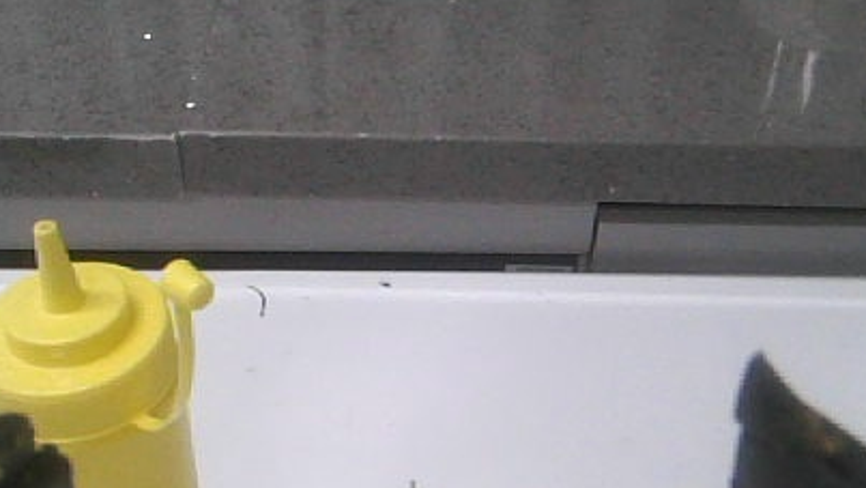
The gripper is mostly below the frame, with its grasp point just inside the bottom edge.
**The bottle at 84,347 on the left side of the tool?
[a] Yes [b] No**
a

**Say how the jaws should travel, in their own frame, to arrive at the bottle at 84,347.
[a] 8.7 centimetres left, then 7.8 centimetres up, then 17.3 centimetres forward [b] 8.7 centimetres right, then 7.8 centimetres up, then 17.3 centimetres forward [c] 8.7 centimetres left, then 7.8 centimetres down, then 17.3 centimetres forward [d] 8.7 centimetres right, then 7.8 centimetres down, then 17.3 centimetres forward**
c

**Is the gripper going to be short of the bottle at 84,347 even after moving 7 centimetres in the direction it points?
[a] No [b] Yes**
b

